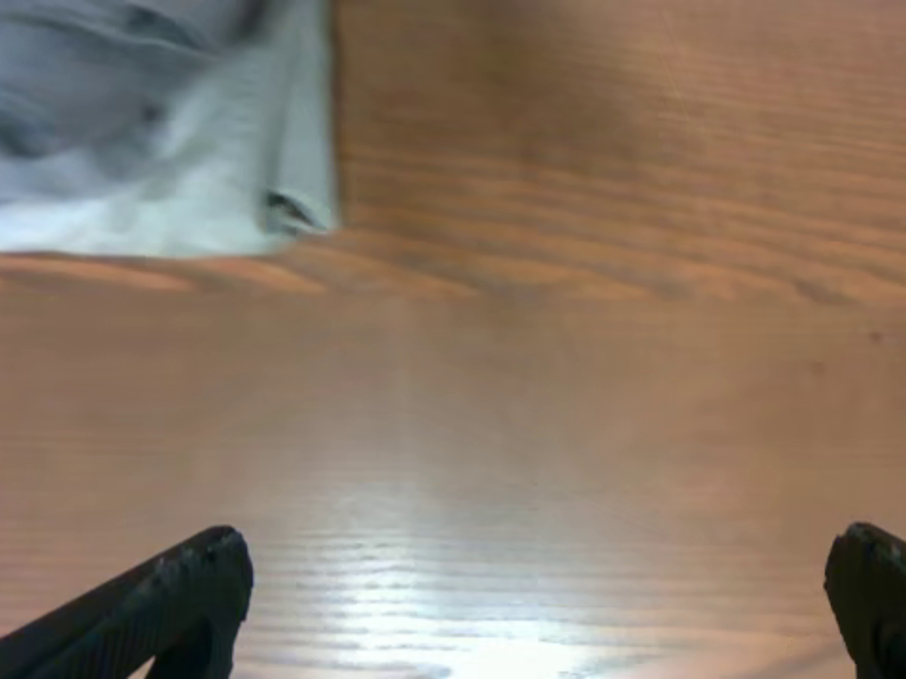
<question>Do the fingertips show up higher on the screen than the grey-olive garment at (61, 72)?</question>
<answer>no</answer>
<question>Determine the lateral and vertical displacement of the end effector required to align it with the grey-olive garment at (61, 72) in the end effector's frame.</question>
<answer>left by 15.1 centimetres, then up by 6.4 centimetres</answer>
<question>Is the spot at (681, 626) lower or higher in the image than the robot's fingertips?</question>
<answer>lower</answer>
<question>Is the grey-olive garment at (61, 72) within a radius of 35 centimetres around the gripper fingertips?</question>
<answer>yes</answer>
